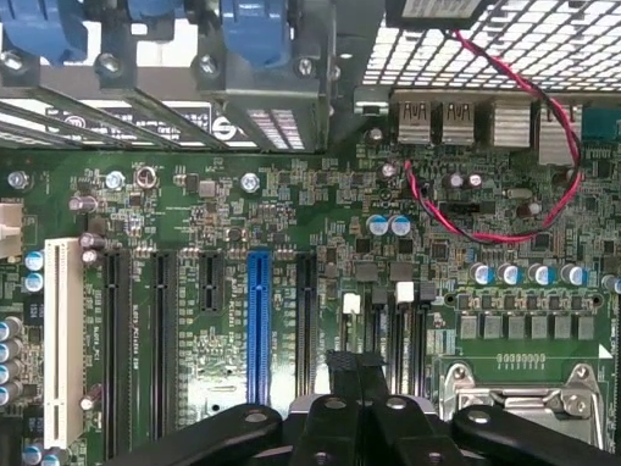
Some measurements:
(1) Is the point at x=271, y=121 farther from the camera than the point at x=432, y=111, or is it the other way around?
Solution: The point at x=432, y=111
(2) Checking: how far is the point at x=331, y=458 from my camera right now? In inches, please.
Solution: 3.3 inches
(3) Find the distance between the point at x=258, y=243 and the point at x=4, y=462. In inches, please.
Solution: 5.4 inches
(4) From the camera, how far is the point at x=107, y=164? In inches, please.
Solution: 8.4 inches
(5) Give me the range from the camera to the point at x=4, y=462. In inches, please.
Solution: 8.1 inches
